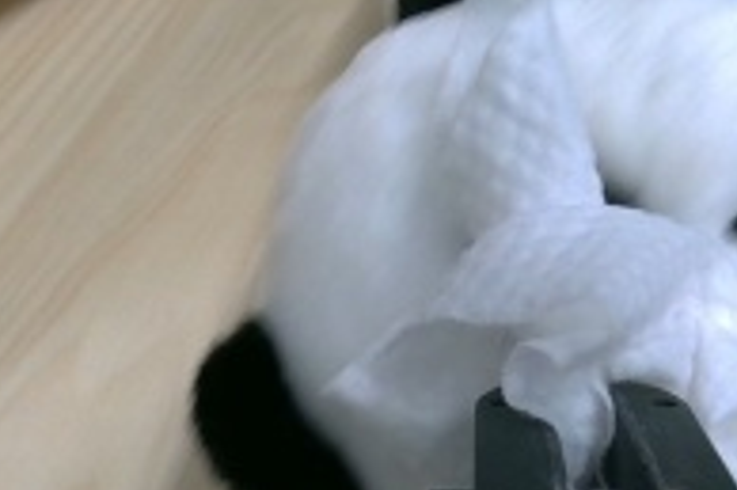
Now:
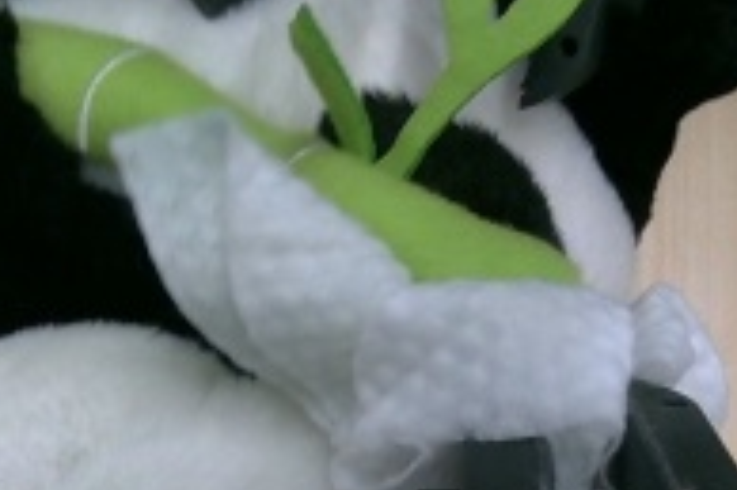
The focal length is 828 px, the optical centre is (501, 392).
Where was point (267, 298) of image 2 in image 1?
moved
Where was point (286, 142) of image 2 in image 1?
out of view
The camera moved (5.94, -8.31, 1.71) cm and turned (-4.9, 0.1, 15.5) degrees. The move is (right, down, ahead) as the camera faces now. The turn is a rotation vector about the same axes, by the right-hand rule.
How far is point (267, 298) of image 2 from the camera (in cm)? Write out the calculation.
In image 1: it moved, so can't triangulate
Estimated depth ~ 9.0 cm
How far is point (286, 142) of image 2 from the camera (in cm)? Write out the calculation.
In image 1: out of view, so can't triangulate
Estimated depth ~ 10.7 cm
